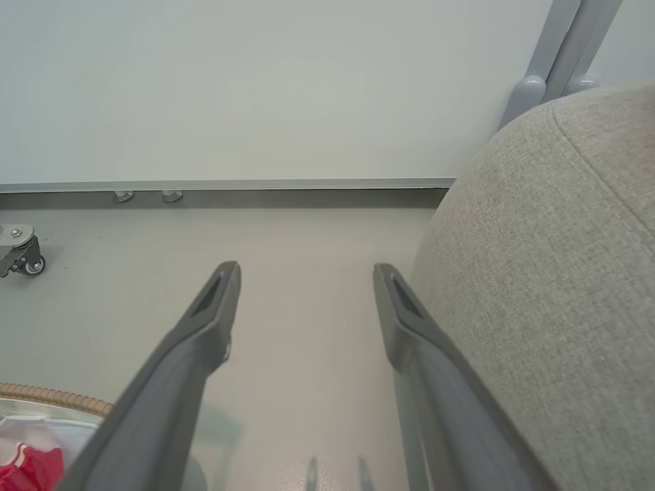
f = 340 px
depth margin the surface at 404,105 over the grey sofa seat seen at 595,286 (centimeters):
33
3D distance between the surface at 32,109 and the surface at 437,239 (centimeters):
59
